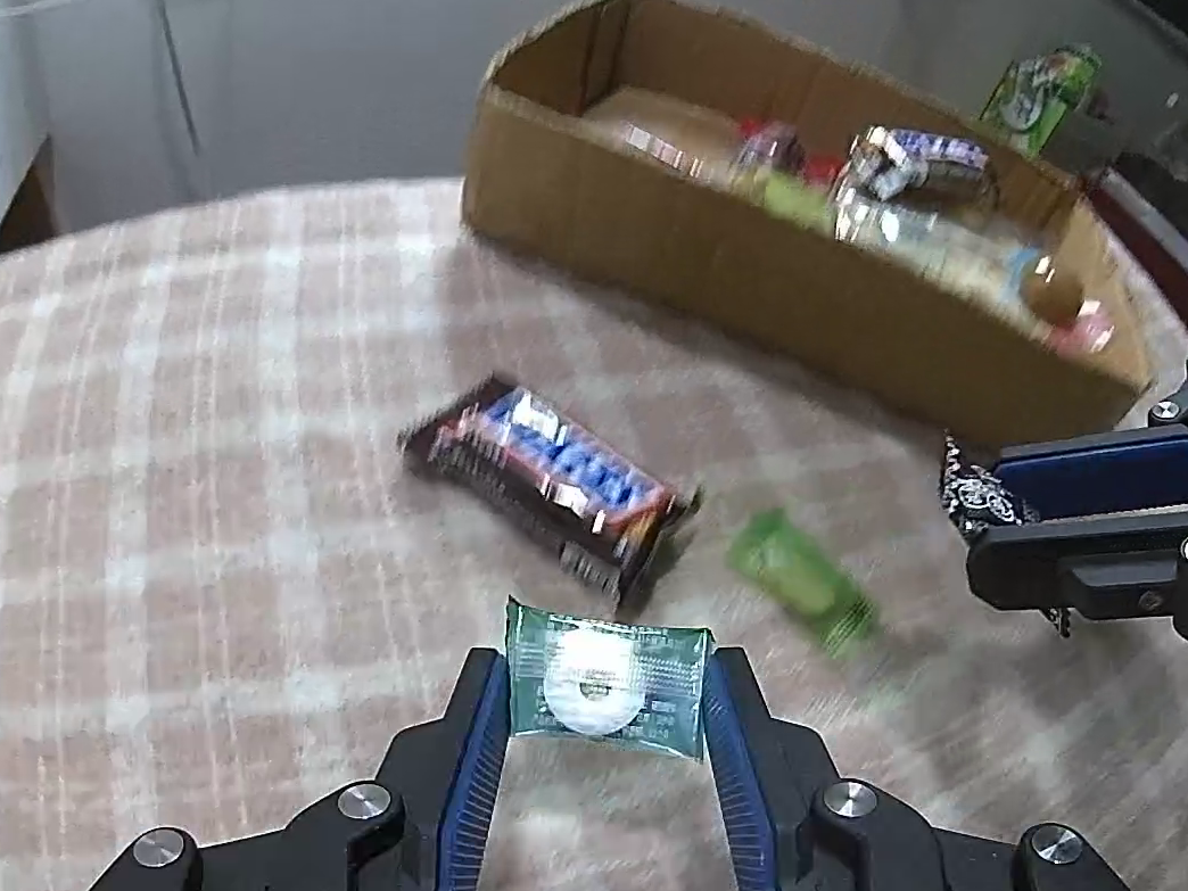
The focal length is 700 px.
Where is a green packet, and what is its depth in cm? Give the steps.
Location: (578, 678)
Edges: (597, 740), (613, 623)
Span in pixels = √((613 − 597)² + (740 − 623)²) = 118 px
Physical span ≈ 2.1 cm
Distance from the camera = focal length × physical span ÷ span in pixels = 700 × 2.1 ÷ 118 = 12.5 cm
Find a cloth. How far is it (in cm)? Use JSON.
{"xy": [98, 560], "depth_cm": 15.3}
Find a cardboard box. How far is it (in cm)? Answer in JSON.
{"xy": [553, 186], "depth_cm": 21.2}
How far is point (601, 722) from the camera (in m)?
0.118
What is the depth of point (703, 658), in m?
0.121
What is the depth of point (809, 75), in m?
0.297
